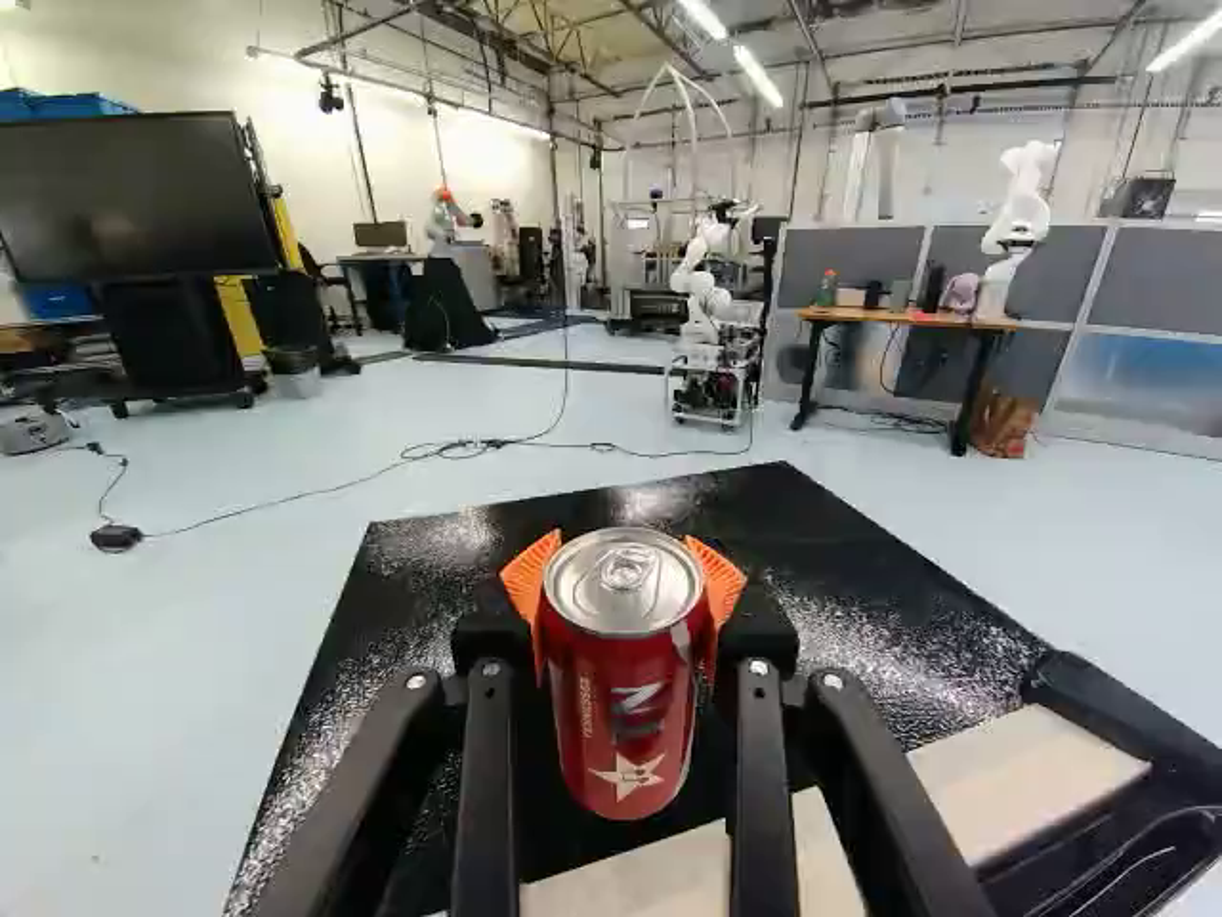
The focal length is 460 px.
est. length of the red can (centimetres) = 11
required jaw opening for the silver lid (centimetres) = 5
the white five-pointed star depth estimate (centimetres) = 17
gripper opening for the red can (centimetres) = 5
